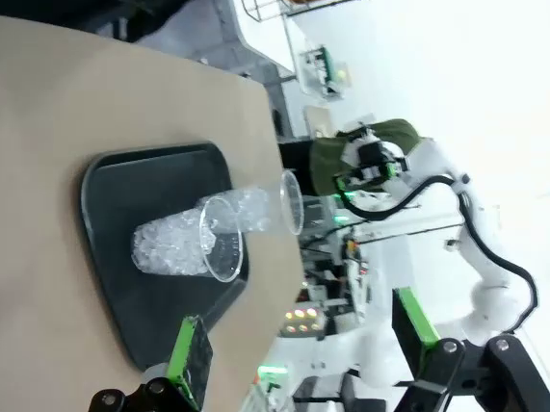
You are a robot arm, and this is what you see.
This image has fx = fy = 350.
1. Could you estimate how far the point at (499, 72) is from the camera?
about 2.97 m
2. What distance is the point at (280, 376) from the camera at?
about 0.88 m
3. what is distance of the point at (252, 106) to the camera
about 0.83 m
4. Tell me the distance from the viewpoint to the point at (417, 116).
about 3.35 m
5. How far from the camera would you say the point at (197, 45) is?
about 2.26 m
